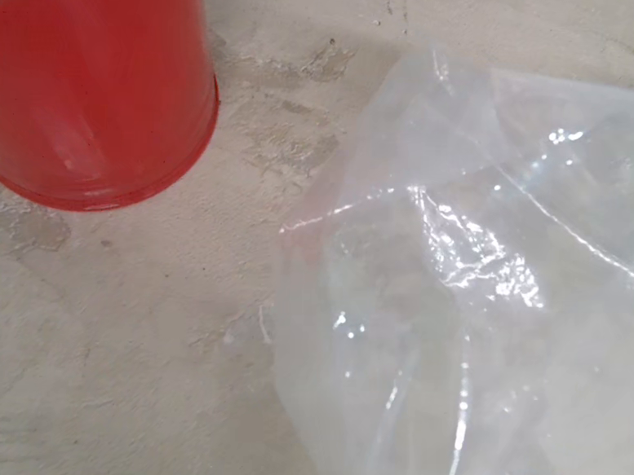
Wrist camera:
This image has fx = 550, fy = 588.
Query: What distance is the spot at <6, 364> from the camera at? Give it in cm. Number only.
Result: 19
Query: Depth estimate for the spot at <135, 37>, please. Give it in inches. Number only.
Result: 6
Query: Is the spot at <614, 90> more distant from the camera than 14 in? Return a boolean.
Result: False
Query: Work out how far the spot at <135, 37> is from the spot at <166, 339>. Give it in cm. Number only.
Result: 9
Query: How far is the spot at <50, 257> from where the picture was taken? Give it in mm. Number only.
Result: 200
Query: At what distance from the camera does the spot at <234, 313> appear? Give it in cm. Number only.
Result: 20
